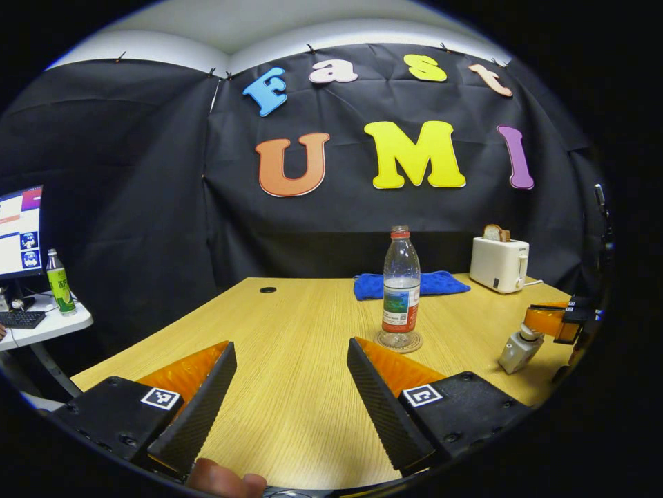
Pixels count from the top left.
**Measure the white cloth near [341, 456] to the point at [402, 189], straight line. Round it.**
Can't see any white cloth

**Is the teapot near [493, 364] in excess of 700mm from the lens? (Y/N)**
Not in the image

**Do you have the round coaster in sight? (Y/N)**
Y

**closer to camera: the point at [219, 373] or the wooden table near [282, 332]?**
The point at [219, 373]

